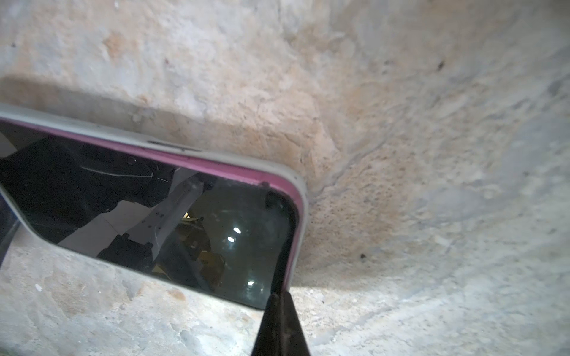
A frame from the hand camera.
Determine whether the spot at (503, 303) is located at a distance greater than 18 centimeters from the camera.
nope
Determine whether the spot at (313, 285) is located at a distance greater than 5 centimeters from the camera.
yep
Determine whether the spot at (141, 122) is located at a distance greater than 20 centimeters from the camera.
nope
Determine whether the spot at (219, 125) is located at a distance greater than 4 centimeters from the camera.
yep
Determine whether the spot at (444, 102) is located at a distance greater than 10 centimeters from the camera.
nope
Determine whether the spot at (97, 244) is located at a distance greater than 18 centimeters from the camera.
nope
